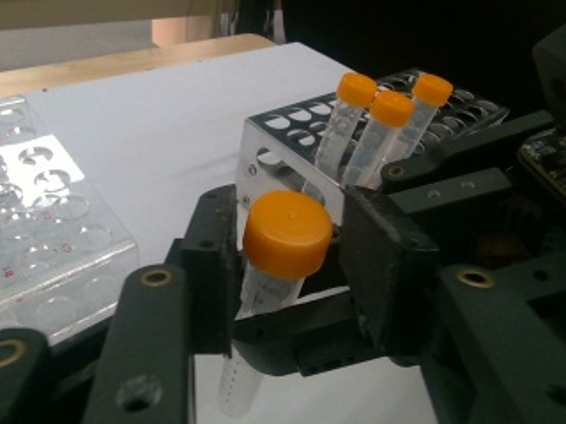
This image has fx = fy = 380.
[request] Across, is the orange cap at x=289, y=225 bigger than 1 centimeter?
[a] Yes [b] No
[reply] [a] Yes
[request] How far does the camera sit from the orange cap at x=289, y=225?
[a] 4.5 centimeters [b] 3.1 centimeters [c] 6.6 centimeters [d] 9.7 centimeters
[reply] [d] 9.7 centimeters
